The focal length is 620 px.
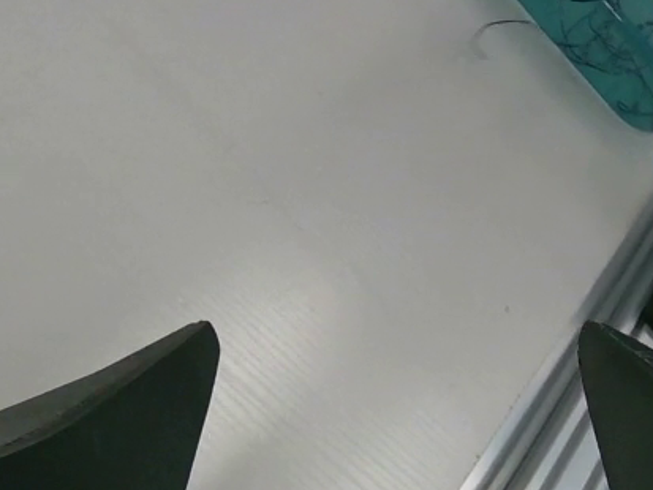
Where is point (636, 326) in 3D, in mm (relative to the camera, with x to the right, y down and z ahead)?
(257, 69, 494)

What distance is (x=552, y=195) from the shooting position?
1.668 feet

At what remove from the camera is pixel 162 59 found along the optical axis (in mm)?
431

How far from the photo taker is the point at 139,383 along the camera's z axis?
111mm

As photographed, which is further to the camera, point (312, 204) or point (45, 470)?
point (312, 204)

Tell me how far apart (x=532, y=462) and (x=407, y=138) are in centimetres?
25.7

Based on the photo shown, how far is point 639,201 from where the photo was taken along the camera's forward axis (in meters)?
0.544

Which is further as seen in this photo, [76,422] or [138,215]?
[138,215]

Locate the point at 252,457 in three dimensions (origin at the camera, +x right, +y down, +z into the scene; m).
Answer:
(-0.046, 0.125, 0.364)

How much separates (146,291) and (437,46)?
311 millimetres

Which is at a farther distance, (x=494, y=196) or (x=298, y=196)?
(x=494, y=196)

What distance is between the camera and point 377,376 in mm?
405

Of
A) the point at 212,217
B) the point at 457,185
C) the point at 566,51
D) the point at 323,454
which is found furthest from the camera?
the point at 566,51

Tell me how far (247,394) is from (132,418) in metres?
0.274

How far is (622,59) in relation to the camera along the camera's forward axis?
52.7cm

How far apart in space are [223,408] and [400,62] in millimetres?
300

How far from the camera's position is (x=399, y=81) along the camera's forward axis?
1.615 feet

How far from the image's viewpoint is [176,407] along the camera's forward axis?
0.420 feet

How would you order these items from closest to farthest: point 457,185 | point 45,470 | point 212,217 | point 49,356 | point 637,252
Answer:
point 45,470
point 49,356
point 212,217
point 457,185
point 637,252

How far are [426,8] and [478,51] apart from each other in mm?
57

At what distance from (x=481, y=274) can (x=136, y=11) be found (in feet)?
0.991

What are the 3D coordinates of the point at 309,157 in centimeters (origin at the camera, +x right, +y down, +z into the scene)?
(-1.5, -6.1, 44.2)

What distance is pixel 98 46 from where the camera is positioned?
16.47 inches
